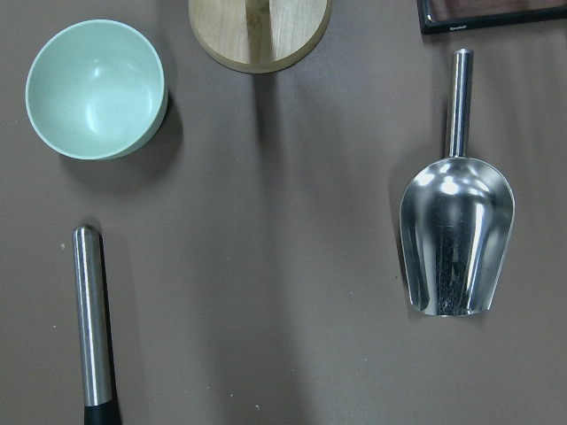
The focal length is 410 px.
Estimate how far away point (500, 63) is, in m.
0.401
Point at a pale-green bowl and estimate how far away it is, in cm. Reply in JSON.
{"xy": [97, 88], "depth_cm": 42.5}
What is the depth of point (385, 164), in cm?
40.2
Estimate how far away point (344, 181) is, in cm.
40.4
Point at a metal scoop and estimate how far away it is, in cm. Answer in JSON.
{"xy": [457, 204], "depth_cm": 35.8}
